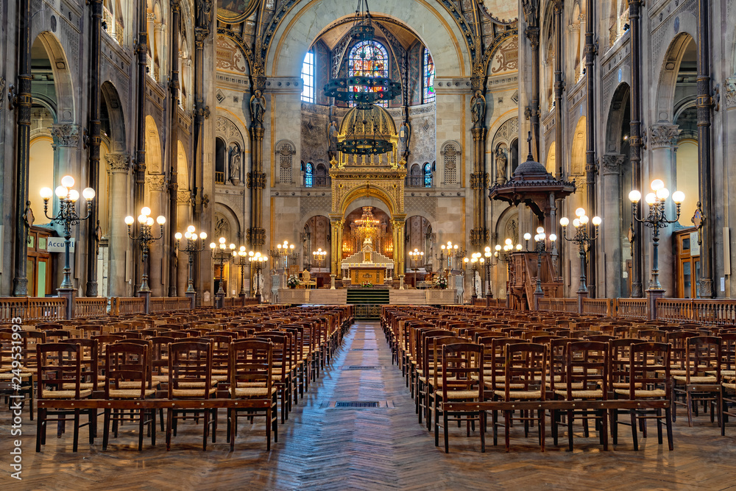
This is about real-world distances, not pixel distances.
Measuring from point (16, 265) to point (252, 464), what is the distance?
15.4m

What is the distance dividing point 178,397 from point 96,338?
123 centimetres

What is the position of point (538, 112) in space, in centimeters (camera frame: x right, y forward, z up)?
(1054, 4259, 824)

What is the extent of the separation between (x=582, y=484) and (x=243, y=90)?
5161 centimetres

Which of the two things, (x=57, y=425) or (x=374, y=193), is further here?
(x=374, y=193)

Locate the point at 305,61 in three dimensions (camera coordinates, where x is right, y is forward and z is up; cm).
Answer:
(-556, 6153, 1644)

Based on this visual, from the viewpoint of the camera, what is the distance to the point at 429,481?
6.32 m

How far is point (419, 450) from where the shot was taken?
7602 millimetres

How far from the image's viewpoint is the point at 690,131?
32.8m

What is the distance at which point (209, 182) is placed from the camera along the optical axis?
44750 millimetres

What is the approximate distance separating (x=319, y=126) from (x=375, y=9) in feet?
35.9

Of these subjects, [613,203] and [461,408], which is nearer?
[461,408]

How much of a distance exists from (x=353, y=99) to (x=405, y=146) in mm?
21137

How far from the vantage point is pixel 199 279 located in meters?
41.1

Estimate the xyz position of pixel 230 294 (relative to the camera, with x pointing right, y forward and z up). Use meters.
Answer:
(-10.48, 52.31, -3.69)

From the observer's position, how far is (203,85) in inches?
1732

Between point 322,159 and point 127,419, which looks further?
point 322,159

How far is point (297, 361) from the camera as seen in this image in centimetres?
1169

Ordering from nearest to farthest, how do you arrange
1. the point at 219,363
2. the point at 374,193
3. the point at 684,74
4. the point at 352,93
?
the point at 219,363 → the point at 684,74 → the point at 352,93 → the point at 374,193

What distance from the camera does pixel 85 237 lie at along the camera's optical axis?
24531 millimetres

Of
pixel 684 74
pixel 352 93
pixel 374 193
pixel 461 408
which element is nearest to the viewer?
pixel 461 408

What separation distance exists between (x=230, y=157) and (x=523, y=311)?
3679cm

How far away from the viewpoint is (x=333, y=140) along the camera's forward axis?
5844 centimetres
